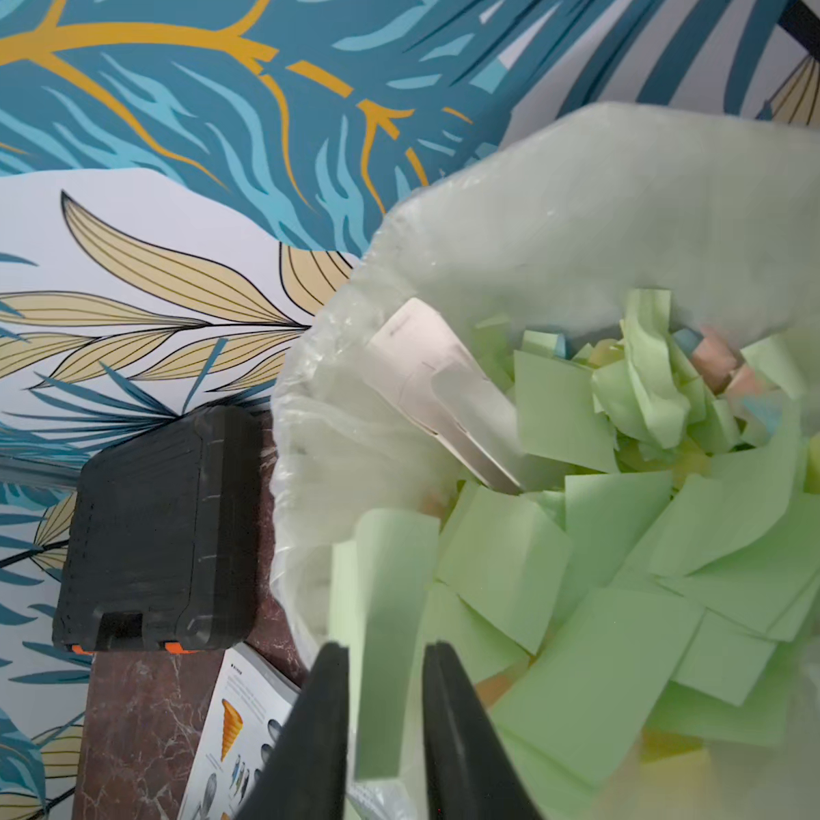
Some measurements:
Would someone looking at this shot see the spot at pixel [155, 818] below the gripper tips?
Yes.
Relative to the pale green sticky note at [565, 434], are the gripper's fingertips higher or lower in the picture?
The gripper's fingertips are lower in the picture.
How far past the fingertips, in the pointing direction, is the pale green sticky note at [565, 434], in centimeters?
Around 13.5 cm forward.
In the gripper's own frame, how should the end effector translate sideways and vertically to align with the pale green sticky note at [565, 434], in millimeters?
Move 88 mm right and 26 mm down.
